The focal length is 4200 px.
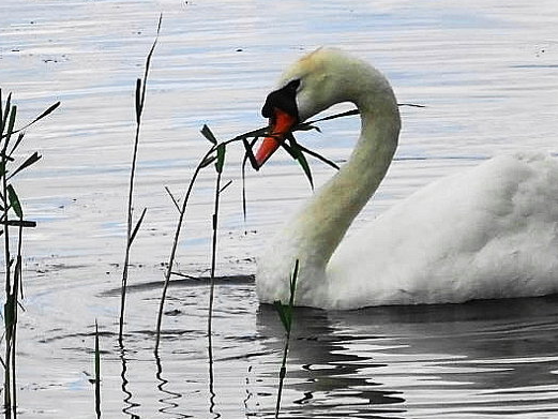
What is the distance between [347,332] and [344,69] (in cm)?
186

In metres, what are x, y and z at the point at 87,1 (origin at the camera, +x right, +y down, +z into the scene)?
(-1.47, -1.59, 32.20)

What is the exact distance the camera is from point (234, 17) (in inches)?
1197

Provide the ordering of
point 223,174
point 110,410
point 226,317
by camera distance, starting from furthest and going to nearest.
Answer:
point 223,174 → point 226,317 → point 110,410

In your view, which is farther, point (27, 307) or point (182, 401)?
point (27, 307)

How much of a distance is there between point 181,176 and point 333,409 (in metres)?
7.79

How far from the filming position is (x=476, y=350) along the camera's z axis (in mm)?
15599

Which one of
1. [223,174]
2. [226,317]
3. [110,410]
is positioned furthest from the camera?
[223,174]

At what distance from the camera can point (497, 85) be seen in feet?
84.9

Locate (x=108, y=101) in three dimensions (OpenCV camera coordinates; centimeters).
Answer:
(-104, -66, 2569)

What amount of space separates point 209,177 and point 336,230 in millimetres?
4473

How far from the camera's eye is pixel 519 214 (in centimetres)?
1733

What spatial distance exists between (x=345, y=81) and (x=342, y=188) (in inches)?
18.0

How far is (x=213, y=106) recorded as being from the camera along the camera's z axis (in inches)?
980

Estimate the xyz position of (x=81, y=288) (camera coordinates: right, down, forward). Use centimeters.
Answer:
(-84, 34, 1784)

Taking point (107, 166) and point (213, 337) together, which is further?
point (107, 166)

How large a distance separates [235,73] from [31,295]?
9.27 metres

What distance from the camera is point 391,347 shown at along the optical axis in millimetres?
15763

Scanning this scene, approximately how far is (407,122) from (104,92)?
2676 millimetres

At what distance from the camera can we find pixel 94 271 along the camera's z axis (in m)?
18.4

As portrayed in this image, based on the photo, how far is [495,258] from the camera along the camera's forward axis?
1717cm

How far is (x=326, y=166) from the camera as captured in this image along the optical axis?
2243 cm

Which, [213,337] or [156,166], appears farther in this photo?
[156,166]
